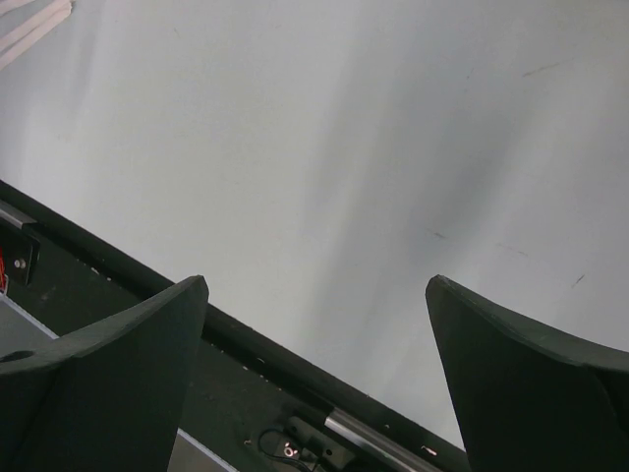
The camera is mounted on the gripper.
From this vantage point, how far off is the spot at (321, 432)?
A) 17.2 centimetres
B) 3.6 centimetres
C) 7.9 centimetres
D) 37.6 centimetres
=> D) 37.6 centimetres
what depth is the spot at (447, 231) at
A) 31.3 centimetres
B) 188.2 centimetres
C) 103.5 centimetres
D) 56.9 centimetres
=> A) 31.3 centimetres
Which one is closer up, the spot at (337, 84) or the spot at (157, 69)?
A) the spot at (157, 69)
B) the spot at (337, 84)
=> B) the spot at (337, 84)
